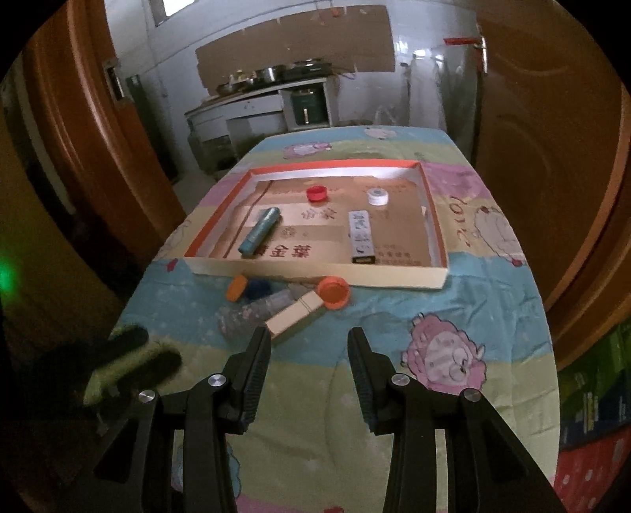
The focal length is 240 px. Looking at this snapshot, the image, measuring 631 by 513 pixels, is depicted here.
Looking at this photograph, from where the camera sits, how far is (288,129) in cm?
161.4

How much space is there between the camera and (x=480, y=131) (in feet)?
2.610

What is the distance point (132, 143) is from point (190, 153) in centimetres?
258.2

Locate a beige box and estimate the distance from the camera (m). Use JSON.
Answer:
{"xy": [294, 317], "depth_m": 0.211}

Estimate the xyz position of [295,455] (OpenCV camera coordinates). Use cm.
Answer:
(-1.2, 13.9, 14.5)

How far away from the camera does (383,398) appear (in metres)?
0.071

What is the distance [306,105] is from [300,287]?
1.736m

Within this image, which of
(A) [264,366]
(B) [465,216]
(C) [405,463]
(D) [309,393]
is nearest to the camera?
(C) [405,463]

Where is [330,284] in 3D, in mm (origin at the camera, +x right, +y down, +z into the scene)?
(18, 13, 231)

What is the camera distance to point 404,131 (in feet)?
1.739

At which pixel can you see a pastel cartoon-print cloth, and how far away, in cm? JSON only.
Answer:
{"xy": [454, 316], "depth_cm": 19.5}

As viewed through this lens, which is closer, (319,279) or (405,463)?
(405,463)

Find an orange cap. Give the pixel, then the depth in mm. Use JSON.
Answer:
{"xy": [334, 292], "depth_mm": 227}

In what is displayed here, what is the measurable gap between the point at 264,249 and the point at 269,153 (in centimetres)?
36.6

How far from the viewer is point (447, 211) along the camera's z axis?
0.952ft

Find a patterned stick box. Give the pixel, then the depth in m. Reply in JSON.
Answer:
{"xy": [362, 237], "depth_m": 0.263}

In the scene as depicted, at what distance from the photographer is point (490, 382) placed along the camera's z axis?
0.146 meters

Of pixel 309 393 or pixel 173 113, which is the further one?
pixel 173 113

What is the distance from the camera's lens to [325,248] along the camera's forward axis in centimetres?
28.0

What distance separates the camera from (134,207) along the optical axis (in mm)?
303

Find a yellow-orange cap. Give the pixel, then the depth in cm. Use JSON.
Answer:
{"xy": [237, 287], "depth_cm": 24.6}

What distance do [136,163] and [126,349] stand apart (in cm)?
30.9

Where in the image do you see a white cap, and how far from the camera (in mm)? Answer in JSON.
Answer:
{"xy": [378, 196], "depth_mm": 303}
